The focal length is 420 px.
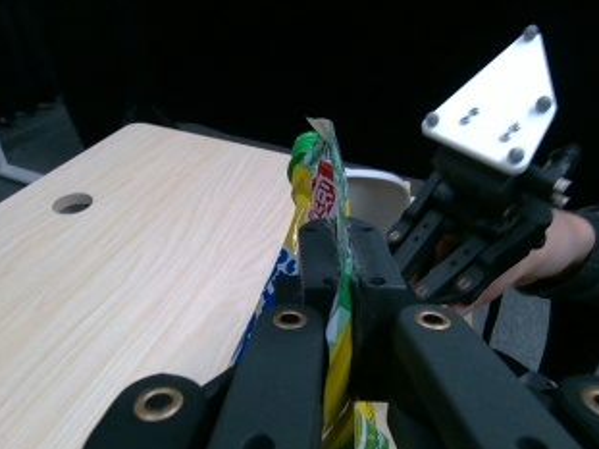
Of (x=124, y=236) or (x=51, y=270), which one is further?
(x=124, y=236)

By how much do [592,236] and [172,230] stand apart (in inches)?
17.06

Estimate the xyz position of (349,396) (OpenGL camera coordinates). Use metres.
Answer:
(0.010, -0.034, -0.082)

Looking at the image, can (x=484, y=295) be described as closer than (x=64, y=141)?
Yes

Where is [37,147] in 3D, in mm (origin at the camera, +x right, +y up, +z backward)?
(-1263, 371, -2003)

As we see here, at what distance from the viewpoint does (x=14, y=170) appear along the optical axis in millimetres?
1781

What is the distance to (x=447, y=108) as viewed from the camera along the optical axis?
21.1 cm

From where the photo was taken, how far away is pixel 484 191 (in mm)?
210

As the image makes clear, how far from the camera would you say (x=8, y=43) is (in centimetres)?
210.1

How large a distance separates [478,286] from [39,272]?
1.460 ft

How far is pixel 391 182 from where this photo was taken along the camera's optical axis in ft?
1.025

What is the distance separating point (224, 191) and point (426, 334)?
0.552 m

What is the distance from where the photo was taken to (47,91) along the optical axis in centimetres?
238.1

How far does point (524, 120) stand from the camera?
0.193 metres

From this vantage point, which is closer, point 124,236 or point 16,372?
point 16,372

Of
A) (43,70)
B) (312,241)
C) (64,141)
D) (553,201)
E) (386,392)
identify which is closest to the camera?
(386,392)

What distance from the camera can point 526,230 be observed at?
8.70 inches

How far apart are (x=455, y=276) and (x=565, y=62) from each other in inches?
54.51

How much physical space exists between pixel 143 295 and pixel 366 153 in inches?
53.54

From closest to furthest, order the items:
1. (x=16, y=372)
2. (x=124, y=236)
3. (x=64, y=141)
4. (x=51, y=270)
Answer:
(x=16, y=372)
(x=51, y=270)
(x=124, y=236)
(x=64, y=141)

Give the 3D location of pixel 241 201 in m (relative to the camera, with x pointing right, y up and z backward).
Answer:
(-0.080, 0.032, -0.584)

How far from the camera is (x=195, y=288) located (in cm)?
45.2

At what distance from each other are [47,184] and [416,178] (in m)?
1.384
